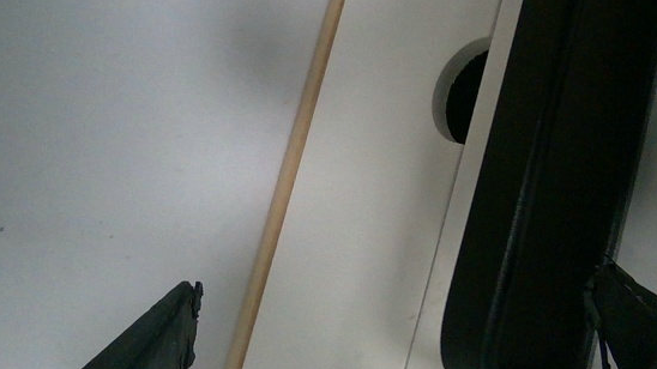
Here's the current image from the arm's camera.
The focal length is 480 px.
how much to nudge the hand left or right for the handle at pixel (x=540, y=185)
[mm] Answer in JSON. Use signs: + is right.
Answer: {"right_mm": 38}
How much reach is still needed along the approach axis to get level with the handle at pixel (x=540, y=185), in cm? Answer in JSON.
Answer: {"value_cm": 1.5}
